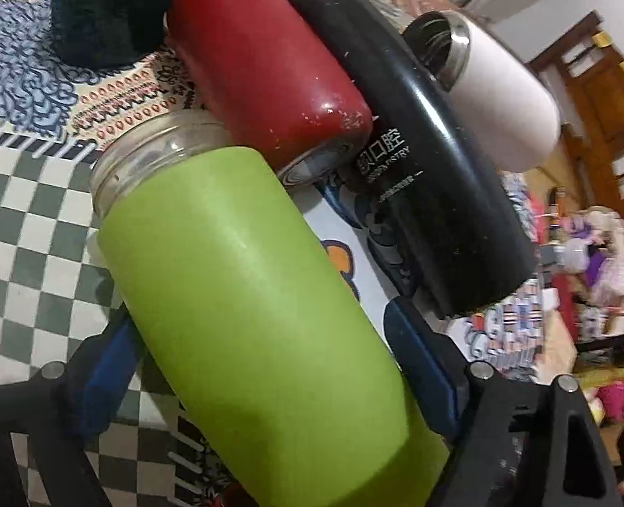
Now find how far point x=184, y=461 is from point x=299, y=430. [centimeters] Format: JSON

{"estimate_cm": 6.7}

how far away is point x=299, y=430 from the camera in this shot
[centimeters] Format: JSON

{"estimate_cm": 7.3}

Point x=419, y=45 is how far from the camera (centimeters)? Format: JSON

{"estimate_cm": 17.5}

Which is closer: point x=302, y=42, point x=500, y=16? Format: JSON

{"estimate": "point x=302, y=42"}

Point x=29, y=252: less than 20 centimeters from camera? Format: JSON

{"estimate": true}

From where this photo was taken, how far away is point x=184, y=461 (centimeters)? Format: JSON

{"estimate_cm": 10.6}

